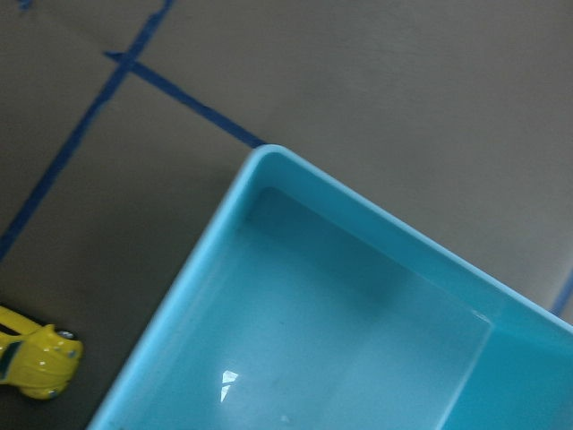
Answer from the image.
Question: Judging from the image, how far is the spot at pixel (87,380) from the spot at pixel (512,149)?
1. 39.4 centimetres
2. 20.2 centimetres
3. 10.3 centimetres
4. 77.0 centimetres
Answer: 1

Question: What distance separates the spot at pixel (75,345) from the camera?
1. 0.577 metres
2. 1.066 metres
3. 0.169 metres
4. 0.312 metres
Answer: 4

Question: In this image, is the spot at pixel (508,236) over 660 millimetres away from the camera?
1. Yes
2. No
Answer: 2

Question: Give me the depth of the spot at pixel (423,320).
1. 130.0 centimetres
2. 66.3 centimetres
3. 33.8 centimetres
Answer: 3

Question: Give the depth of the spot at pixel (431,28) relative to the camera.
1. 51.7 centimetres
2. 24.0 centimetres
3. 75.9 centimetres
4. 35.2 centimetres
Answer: 4

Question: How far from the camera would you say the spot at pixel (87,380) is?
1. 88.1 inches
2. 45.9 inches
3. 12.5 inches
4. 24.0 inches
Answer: 3

